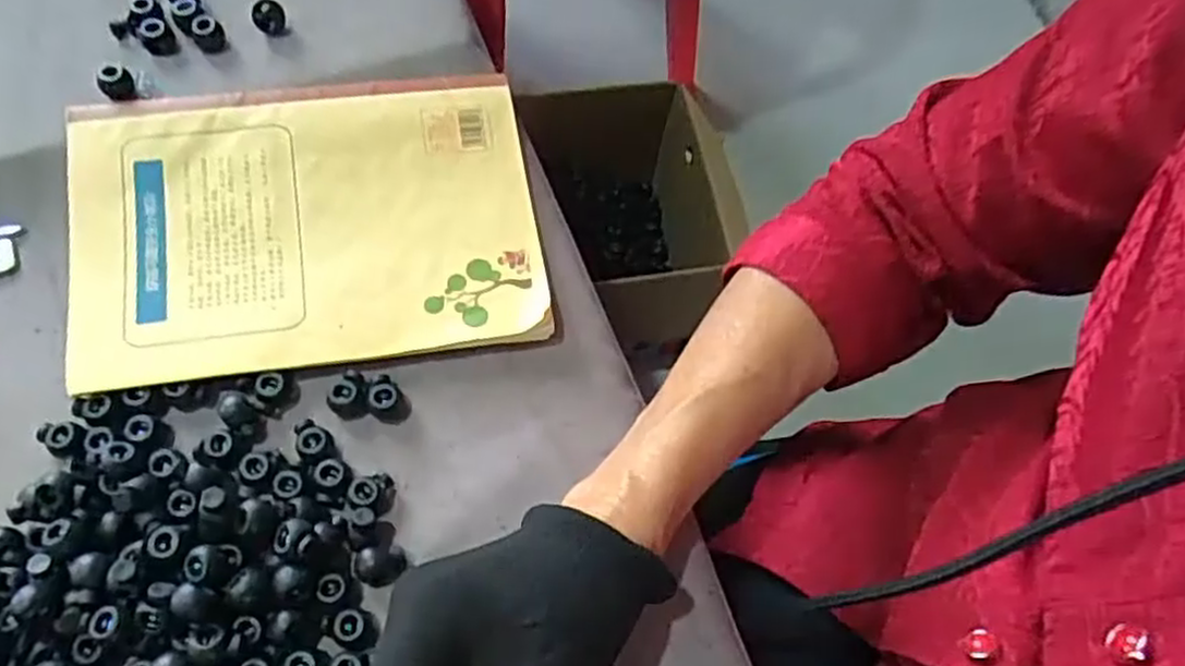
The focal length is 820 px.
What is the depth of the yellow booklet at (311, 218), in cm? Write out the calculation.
Opposite edges: (66, 260), (534, 209)
Actual size ≈ 21.5 cm
Size in pixels = √((534 - 66)² + (260 - 209)²) = 471 px
Depth = focal length · actual size / size in pixels = 820 · 21.5 / 471 = 37.4 cm
